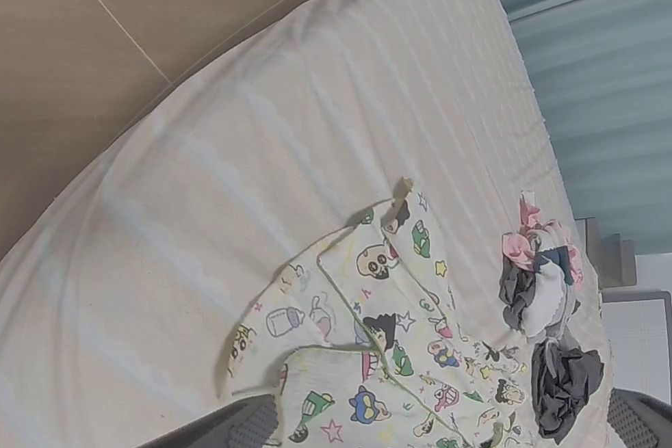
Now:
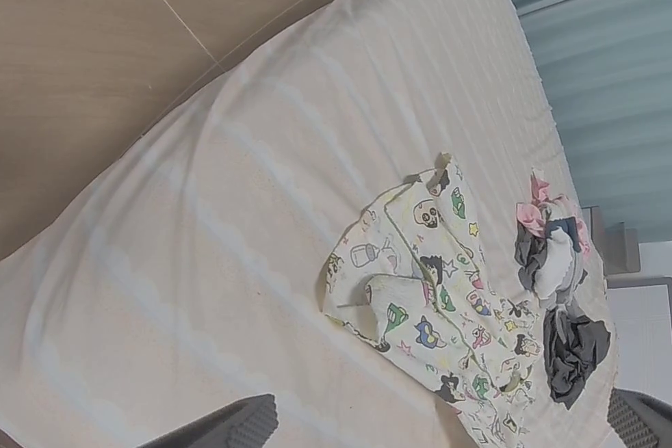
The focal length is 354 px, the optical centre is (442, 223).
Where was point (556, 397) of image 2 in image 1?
[544, 434]
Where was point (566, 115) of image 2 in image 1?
[561, 126]
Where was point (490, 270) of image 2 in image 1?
[466, 317]
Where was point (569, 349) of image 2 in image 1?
[559, 385]
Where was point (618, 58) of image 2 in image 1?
[616, 66]
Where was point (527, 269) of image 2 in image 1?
[513, 308]
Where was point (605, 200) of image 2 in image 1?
[601, 211]
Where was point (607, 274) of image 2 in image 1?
[602, 289]
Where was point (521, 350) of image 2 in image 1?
[502, 398]
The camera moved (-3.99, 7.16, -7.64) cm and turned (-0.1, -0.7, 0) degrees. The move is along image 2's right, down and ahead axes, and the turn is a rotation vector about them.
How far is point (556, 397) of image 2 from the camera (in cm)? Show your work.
In image 1: (544, 434)
Lens distortion: too large to triangulate
Depth by eye ~ 94.0 cm
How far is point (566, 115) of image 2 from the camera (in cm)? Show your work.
In image 1: (561, 126)
Lens distortion: too large to triangulate
Depth by eye ~ 169.5 cm
